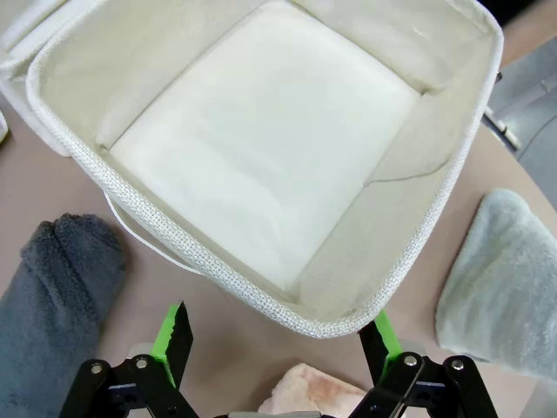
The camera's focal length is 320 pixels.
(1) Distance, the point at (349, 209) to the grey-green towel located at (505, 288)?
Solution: Approximately 5.7 inches.
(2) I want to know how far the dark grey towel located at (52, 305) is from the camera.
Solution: Approximately 6.1 inches.
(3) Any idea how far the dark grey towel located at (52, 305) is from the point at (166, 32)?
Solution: Approximately 8.4 inches.
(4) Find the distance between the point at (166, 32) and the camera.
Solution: Approximately 8.2 inches.
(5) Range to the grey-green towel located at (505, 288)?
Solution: Approximately 7.5 inches.
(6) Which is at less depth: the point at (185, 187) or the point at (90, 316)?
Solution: The point at (90, 316).
